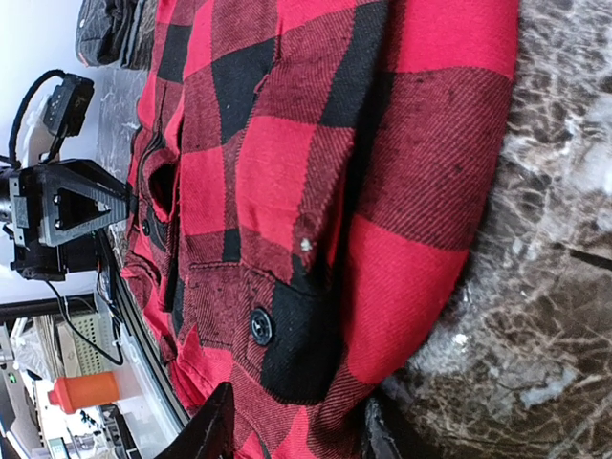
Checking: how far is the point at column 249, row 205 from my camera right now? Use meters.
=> About 0.097 m from the camera.
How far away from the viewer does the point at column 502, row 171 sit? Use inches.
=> Somewhere near 2.5 in.
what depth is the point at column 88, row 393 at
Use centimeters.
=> Maybe 57.1 cm.
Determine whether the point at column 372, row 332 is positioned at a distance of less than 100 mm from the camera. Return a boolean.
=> True
